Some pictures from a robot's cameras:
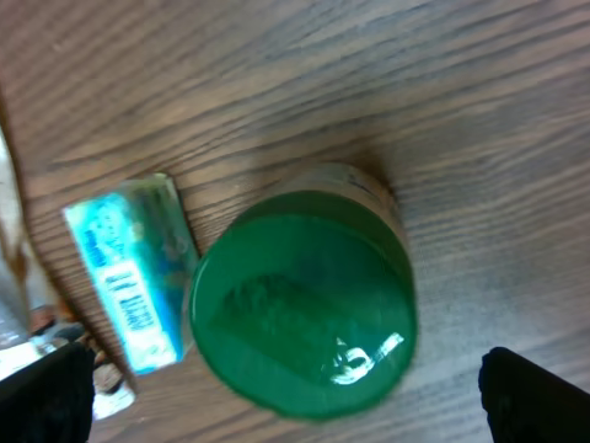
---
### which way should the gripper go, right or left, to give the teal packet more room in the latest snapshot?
right

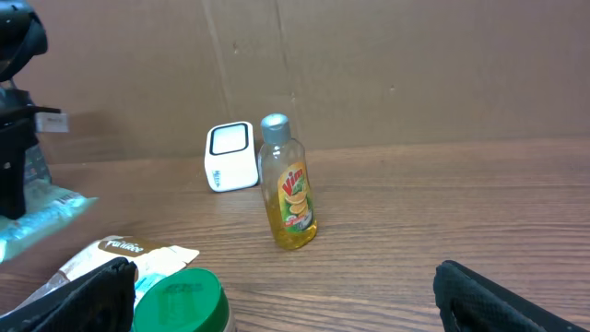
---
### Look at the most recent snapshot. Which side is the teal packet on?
left

